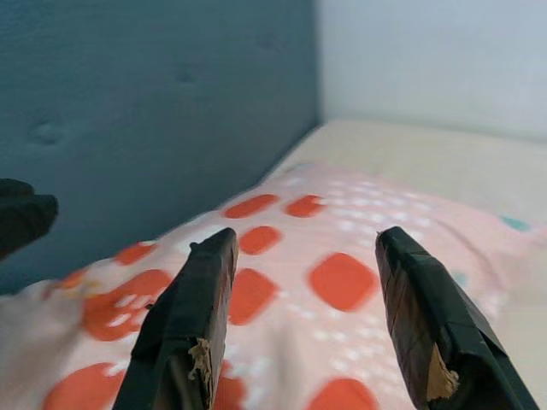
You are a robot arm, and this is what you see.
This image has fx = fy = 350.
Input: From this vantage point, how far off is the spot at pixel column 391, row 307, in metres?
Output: Approx. 0.092 m
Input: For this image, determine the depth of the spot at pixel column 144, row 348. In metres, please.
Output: Approx. 0.065 m
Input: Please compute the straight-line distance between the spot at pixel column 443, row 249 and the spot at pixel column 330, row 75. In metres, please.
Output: Approx. 0.616 m
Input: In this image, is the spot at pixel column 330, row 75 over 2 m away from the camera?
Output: No
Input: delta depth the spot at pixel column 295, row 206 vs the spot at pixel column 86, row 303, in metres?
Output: Approx. 0.084 m
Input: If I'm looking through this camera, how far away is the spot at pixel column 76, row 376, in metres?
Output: Approx. 0.263 m
